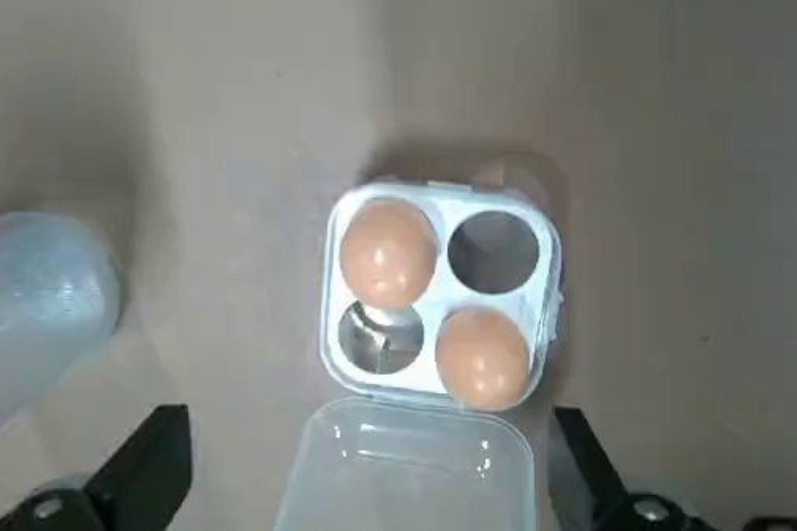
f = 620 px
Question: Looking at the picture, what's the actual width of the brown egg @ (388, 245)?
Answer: 4.0 cm

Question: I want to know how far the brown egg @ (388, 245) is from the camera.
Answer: 24.8 cm

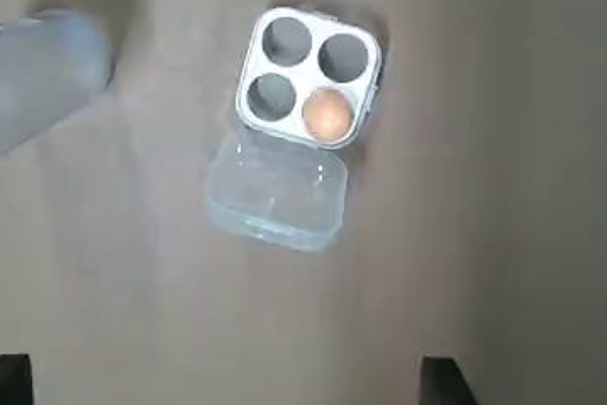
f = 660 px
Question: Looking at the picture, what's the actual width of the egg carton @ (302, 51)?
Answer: 10.8 cm

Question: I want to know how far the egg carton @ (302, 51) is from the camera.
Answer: 53.5 cm

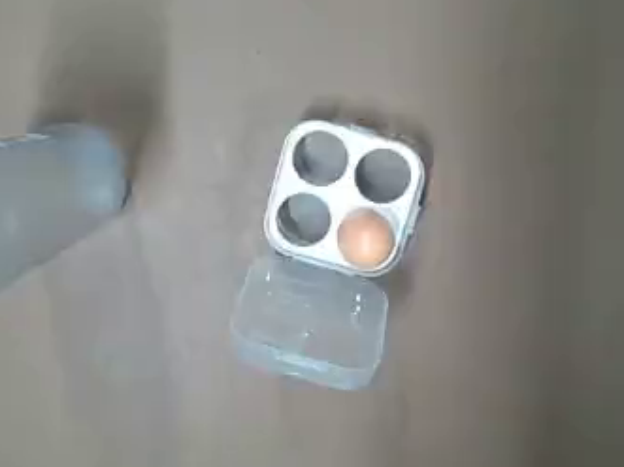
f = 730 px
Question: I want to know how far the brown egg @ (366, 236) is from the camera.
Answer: 51.7 cm

